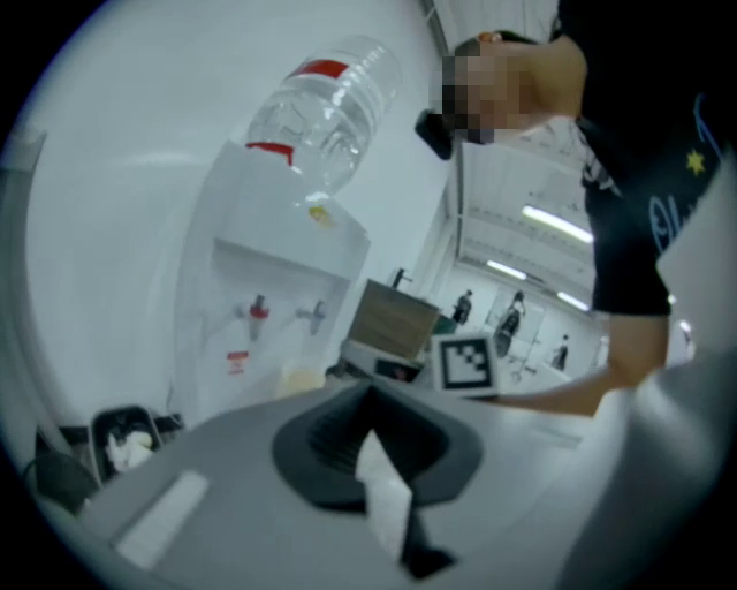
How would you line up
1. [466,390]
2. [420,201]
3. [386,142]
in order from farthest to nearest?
1. [420,201]
2. [386,142]
3. [466,390]

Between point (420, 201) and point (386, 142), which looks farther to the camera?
point (420, 201)

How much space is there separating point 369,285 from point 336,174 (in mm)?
832

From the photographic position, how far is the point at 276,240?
0.187 m

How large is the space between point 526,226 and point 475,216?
1074mm

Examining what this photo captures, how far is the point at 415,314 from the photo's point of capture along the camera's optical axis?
38.64 inches

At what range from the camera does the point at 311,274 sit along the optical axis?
0.292 metres

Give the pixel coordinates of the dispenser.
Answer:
[266, 288]

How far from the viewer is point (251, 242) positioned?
163mm

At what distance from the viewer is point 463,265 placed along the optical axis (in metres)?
5.012

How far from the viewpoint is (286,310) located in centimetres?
27.5

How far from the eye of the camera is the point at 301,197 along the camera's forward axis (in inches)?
7.54

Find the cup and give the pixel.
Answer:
[303,377]

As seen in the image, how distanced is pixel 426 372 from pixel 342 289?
0.234 meters

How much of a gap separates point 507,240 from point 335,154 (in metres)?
4.523

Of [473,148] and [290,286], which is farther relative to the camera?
[473,148]

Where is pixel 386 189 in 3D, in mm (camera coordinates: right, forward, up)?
(97, 927, 617)

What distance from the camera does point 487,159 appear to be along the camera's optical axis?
177.0 cm

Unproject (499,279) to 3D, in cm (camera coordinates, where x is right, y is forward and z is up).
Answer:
(388.9, 452.0, 45.7)
